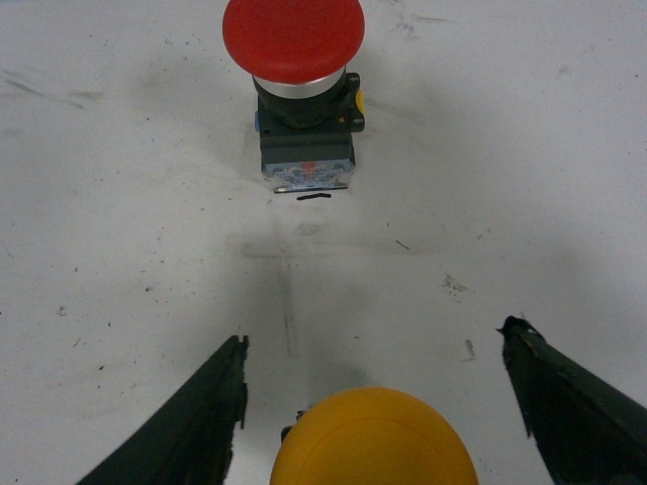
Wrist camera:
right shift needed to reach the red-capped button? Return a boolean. False
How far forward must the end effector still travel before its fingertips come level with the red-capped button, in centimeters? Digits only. 4.6
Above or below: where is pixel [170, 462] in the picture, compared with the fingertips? Below
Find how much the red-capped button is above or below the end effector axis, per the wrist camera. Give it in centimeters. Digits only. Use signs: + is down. -6.4
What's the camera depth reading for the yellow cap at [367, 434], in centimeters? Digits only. 7.3
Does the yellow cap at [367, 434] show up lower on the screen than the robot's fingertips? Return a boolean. True
